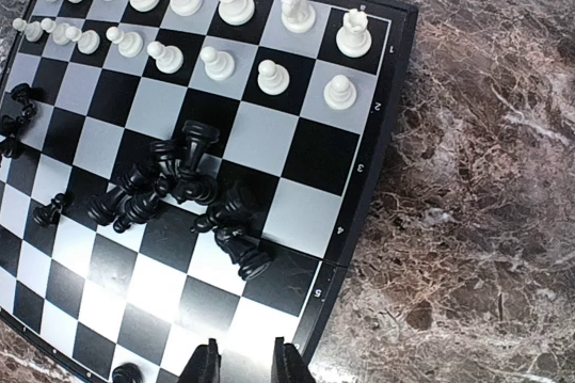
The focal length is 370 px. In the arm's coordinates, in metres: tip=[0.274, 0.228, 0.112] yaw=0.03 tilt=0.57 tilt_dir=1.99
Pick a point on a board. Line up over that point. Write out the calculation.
Board: pixel (100, 298)
Going straight down, the gripper lands at: (287, 289)
Offset right in the image ≈ -0.112 m
Offset up in the image ≈ -0.015 m
Image right, in the arm's axes = (cos(yaw), sin(yaw)) = (cos(0.03), sin(0.03)) = (1.000, 0.030)
Image up, in the arm's axes = (-sin(yaw), cos(yaw)) = (-0.030, 1.000)
Move = offset right × image right + offset up × image up = -0.112 × (1.000, 0.030) + (-0.015) × (-0.030, 1.000) = (-0.112, -0.018) m
Target = tip + move = (0.274, 0.228) + (-0.112, -0.018) = (0.162, 0.210) m
Distance to move = √((-0.112)² + (-0.018)²) = 0.113 m
Lined up before the move (within 0.02 m)? 0.113 ≥ 0.02, so no
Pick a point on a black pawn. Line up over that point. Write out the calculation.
Black pawn: pixel (127, 376)
Going straight down, the gripper lands at: (287, 289)
Offset right in the image ≈ -0.094 m
Offset up in the image ≈ -0.062 m
Image right, in the arm's axes = (cos(yaw), sin(yaw)) = (cos(0.03), sin(0.03)) = (1.000, 0.030)
Image up, in the arm's axes = (-sin(yaw), cos(yaw)) = (-0.030, 1.000)
Move = offset right × image right + offset up × image up = -0.094 × (1.000, 0.030) + (-0.062) × (-0.030, 1.000) = (-0.092, -0.065) m
Target = tip + move = (0.274, 0.228) + (-0.092, -0.065) = (0.182, 0.163) m
Distance to move = √((-0.092)² + (-0.065)²) = 0.113 m
Lined up before the move (within 0.02 m)? 0.113 ≥ 0.02, so no
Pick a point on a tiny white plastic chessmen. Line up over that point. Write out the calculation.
Tiny white plastic chessmen: pixel (354, 40)
Going straight down, the gripper lands at: (287, 289)
Offset right in the image ≈ 0.038 m
Offset up in the image ≈ 0.122 m
Image right, in the arm's axes = (cos(yaw), sin(yaw)) = (cos(0.03), sin(0.03)) = (1.000, 0.030)
Image up, in the arm's axes = (-sin(yaw), cos(yaw)) = (-0.030, 1.000)
Move = offset right × image right + offset up × image up = 0.038 × (1.000, 0.030) + 0.122 × (-0.030, 1.000) = (0.034, 0.123) m
Target = tip + move = (0.274, 0.228) + (0.034, 0.123) = (0.308, 0.351) m
Distance to move = √(0.034² + 0.123²) = 0.128 m
Lined up before the move (within 0.02 m)? 0.128 ≥ 0.02, so no
